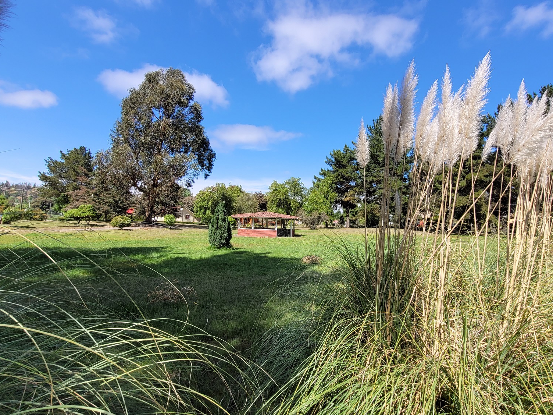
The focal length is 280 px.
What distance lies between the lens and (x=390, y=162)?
2.38 meters

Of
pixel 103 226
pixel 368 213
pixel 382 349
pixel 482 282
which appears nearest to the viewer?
pixel 382 349

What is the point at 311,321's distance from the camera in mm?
2541

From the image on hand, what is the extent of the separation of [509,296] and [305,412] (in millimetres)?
1475

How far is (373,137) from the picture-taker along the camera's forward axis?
22.5m

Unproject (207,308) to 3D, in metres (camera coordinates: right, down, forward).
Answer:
(-1.00, 1.50, 4.19)

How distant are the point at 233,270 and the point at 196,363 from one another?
15.7ft

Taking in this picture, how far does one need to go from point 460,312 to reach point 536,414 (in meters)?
0.59

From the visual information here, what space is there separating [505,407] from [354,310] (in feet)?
3.29

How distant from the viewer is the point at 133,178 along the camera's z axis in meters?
25.8

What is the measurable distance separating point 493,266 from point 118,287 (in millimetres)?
5767

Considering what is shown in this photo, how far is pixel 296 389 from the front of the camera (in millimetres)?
1592

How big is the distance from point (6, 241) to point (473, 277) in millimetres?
9854

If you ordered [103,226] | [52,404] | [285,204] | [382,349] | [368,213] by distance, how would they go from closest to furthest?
[52,404]
[382,349]
[368,213]
[103,226]
[285,204]

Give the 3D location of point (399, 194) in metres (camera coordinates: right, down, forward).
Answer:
(1.05, -0.11, 2.26)

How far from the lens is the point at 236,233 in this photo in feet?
94.0

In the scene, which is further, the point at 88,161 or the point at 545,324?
the point at 88,161

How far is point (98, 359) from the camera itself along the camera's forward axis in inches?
61.3

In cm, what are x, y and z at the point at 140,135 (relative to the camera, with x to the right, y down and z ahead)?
(-1207, -646, 2605)

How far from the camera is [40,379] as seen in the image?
1.28 meters

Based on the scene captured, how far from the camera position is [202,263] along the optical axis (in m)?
8.73

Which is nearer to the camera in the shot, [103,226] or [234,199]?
[103,226]

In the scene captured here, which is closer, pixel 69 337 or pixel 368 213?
pixel 69 337
